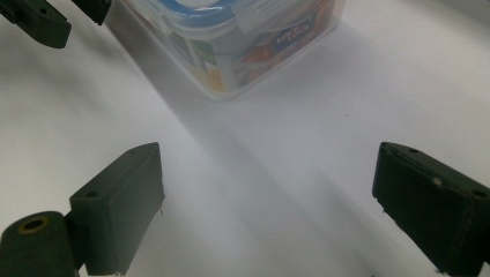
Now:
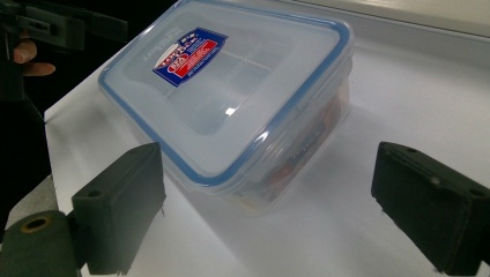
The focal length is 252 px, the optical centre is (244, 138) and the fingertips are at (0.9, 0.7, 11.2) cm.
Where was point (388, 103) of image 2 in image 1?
[376, 27]
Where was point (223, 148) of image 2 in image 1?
out of view
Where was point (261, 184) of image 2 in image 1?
[241, 52]
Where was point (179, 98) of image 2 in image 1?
out of view
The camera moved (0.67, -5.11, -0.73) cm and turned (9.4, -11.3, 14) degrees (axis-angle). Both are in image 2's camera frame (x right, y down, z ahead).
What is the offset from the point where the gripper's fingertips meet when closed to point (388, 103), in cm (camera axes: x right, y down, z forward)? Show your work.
Match in image 1: (376, 27)
Lens distortion: small
Corrected for the turn = (376, 27) rotated by (-9.4, 11.3, -14) degrees = (405, 28)
Parallax in y = 28 - 103 = -75 px
Pixels from centre = 28 - 138 = -110 px
Depth = (focal length * move down - pixels from centre * move ahead) / parallax = (252 * (-5.11) - (-110) * (-0.73)) / (-75) = (-1287.72 - 80.3) / (-75) = -1368.02 / (-75) = 18.2 cm
Right of the camera: about 10.5 cm
Down from the camera: about -2.6 cm
Offset = (right, down, depth) - fingertips = (10.5, -2.6, 18.2) - (0.9, 0.7, 11.2) = (9.6, -3.3, 7.0) cm
Would the fingertips close on that exact spot? no
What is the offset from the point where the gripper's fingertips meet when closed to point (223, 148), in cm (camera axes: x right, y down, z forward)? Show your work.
Match in image 1: out of view, so can't triangulate
Depth: about 12.5 cm
Right of the camera = (x - centre x) * depth / focal length = (223 - 244) * 12.5 / 252 = -1.0 cm
Down from the camera = (y - centre y) * depth / focal length = (148 - 138) * 12.5 / 252 = 0.5 cm
Offset = (right, down, depth) - fingertips = (-1.0, 0.5, 12.5) - (0.9, 0.7, 11.2) = (-1.9, -0.2, 1.3) cm
Would the fingertips close on that exact spot? maybe
